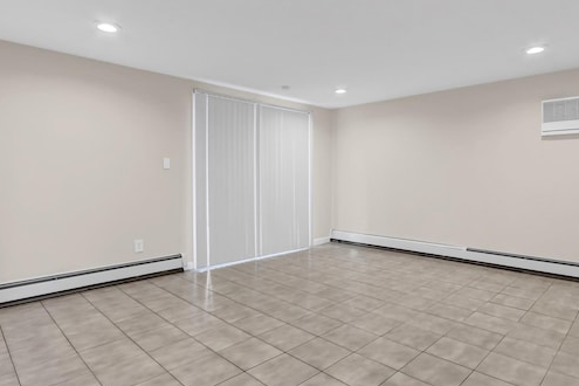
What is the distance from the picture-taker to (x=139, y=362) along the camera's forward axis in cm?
248

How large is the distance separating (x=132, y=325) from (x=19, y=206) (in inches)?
66.0

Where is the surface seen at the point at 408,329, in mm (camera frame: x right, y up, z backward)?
(972, -1097, -2855)

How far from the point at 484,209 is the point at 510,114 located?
4.33 feet

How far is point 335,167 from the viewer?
665 centimetres

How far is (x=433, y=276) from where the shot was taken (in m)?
4.30

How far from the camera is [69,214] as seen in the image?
3.81m

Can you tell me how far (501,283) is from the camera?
396cm

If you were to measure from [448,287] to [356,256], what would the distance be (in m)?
1.72

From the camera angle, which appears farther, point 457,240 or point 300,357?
point 457,240

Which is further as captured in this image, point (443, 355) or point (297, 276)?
point (297, 276)

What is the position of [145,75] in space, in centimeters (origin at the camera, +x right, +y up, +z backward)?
(-172, 143, -428)

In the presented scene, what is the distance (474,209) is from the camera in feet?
15.8

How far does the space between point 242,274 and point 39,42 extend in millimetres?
3258

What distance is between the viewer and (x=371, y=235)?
20.0 feet

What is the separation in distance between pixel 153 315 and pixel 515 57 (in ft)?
14.5

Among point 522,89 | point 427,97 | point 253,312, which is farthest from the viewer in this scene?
point 427,97

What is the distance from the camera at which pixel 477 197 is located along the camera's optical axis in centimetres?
477

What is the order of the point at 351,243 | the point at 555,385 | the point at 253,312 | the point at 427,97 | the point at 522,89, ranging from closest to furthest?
the point at 555,385
the point at 253,312
the point at 522,89
the point at 427,97
the point at 351,243

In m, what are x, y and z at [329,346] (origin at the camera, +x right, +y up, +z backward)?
(0.30, -1.11, -2.61)

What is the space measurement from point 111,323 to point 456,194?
447 centimetres

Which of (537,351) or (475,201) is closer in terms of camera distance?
(537,351)

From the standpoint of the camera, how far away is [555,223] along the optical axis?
4.09m
